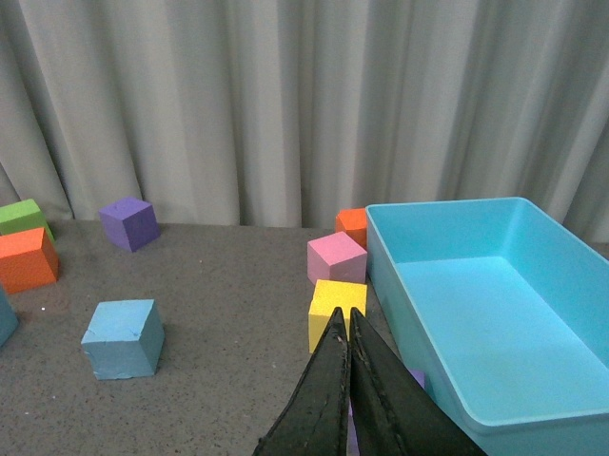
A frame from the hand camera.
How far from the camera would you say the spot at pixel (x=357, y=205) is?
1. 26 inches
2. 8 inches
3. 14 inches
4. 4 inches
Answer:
1
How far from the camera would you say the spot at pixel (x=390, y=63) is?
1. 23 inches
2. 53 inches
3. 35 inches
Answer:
1
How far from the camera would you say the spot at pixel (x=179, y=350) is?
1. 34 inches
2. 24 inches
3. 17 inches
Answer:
3
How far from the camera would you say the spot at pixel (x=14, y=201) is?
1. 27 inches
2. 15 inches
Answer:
1
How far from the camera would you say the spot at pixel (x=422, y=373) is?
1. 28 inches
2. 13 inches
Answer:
2
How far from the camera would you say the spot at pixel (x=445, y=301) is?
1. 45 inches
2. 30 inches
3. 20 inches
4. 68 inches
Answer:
3
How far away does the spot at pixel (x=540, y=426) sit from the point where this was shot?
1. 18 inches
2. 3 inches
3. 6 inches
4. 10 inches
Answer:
4
